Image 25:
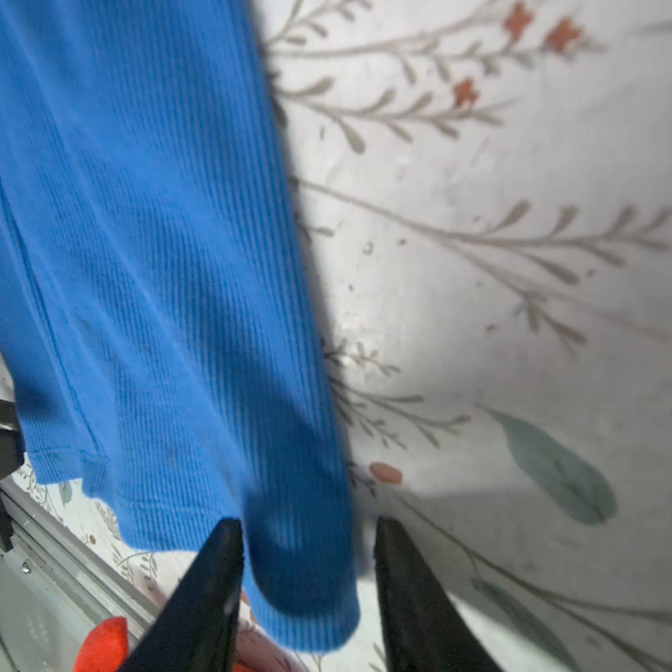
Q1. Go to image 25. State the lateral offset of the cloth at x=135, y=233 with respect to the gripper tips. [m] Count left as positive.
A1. 0.043

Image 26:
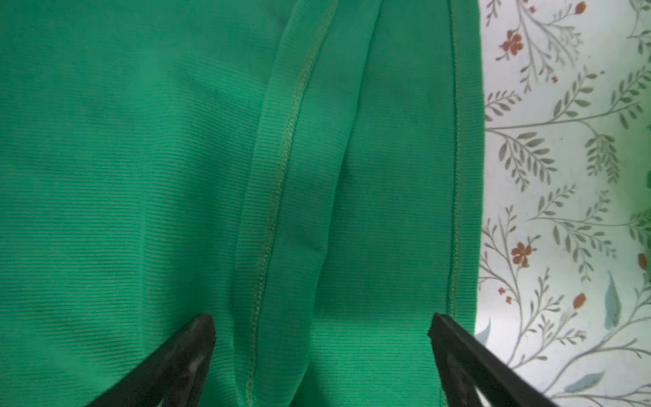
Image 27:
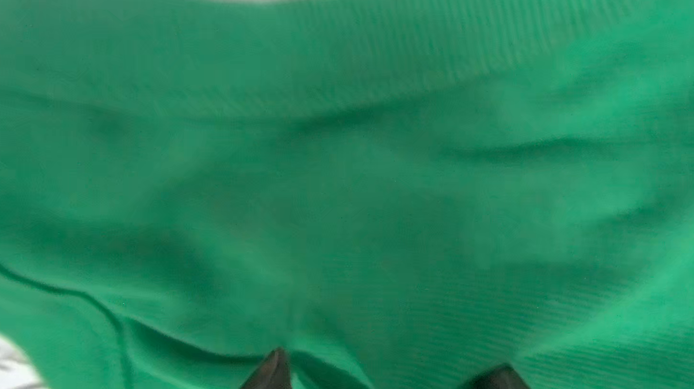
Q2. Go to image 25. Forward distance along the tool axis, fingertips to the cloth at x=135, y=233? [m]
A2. 0.035

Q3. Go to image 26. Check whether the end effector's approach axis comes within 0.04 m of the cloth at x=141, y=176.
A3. no

